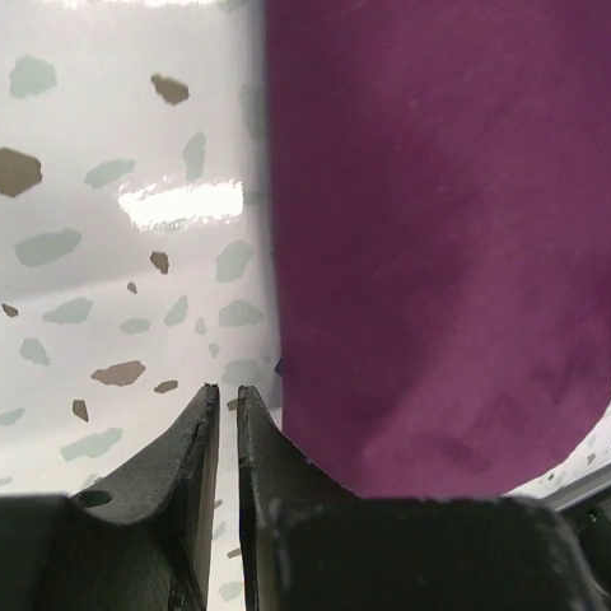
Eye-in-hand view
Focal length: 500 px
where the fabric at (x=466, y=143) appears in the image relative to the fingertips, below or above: above
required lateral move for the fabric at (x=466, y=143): right
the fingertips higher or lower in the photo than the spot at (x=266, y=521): higher
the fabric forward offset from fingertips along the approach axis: 52 millimeters
